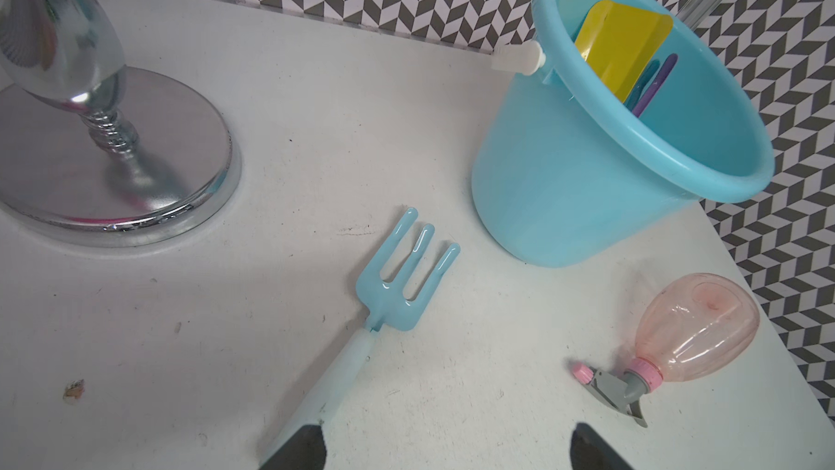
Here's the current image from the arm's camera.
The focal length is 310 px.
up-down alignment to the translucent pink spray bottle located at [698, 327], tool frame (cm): down by 11.7
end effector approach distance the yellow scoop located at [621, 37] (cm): 27.8
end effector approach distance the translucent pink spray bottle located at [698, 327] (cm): 18.5
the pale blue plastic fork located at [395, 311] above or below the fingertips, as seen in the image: above
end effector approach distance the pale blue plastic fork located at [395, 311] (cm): 15.3
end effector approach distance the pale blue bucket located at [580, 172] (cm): 16.5
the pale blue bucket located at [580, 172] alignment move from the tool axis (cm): right by 11.4 / up by 3.3
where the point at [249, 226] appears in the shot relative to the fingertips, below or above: above
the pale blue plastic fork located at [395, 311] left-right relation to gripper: left
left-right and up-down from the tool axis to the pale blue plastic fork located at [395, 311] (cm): left by 2.4 / down by 7.6
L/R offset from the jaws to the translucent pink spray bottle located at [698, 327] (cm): right by 27.4
